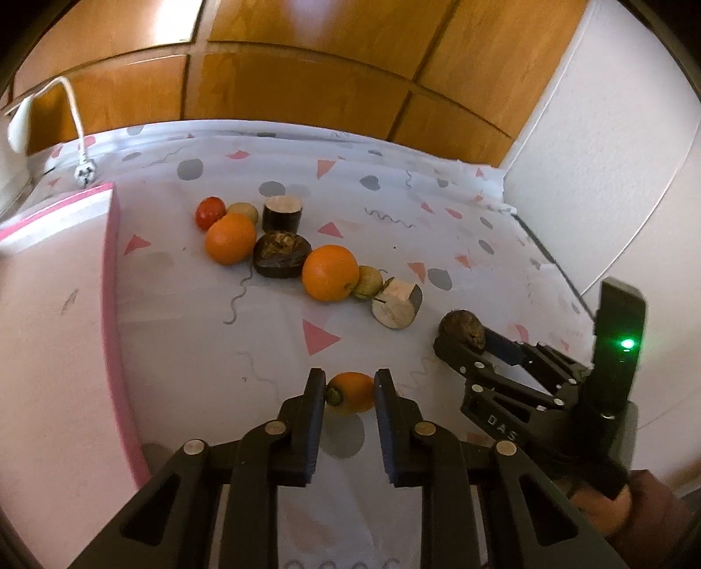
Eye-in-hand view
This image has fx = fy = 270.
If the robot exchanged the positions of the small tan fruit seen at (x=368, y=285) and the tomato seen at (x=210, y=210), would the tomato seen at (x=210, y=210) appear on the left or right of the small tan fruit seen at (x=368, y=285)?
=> Right
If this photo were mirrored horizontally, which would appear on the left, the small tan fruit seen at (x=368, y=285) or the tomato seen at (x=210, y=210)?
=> The small tan fruit
